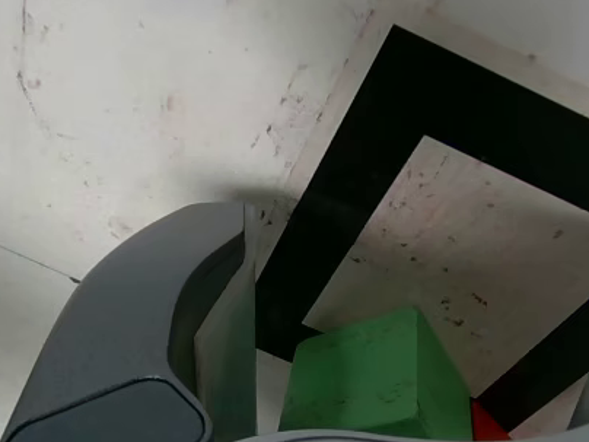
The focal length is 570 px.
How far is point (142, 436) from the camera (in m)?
0.07
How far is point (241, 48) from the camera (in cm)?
12.7
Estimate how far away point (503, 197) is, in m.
0.14
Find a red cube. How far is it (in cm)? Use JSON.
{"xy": [487, 422], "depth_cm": 18.2}
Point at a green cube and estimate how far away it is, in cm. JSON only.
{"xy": [376, 374], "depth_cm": 15.1}
